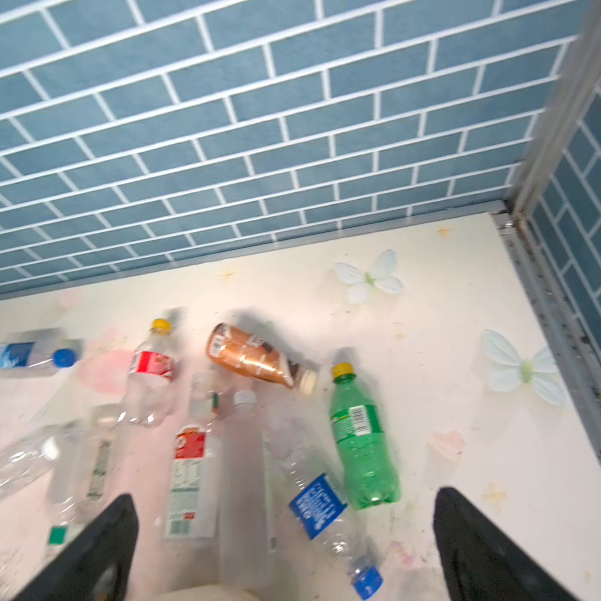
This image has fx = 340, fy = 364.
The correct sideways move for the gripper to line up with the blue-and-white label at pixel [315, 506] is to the right.
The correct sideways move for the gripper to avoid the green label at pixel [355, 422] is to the left.
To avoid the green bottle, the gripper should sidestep left.
